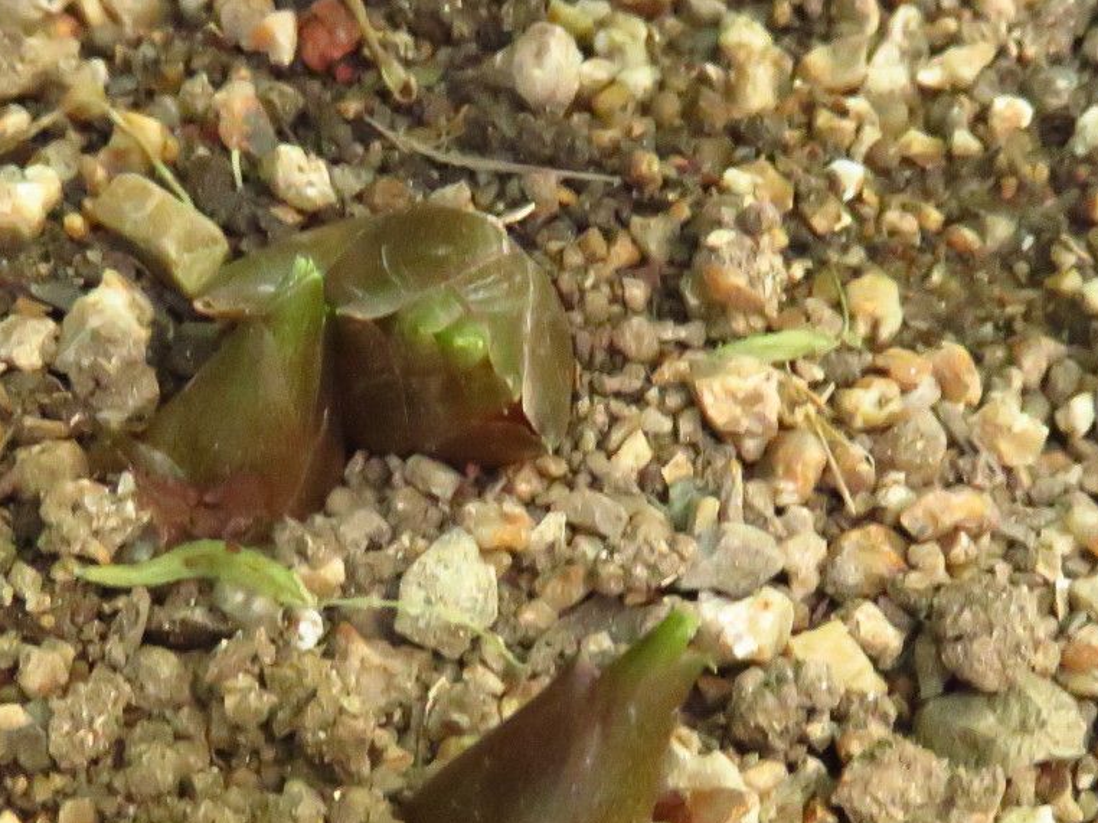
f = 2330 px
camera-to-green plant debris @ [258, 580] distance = 9.1 inches.
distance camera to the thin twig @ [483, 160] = 10.4 inches.
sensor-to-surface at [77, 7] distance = 10.5 inches.
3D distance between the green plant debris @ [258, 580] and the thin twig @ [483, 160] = 2.5 inches.
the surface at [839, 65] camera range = 10.9 inches.
